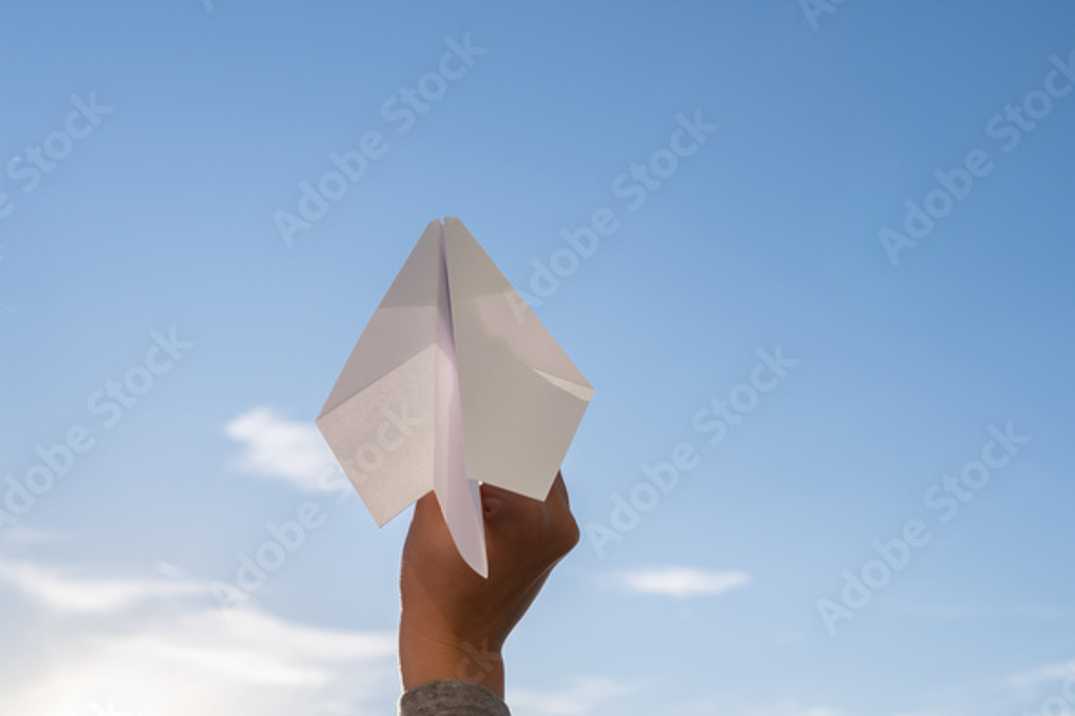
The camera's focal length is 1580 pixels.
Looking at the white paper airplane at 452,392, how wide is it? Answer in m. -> 0.170 m.
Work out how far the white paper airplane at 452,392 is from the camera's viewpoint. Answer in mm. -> 799 mm.
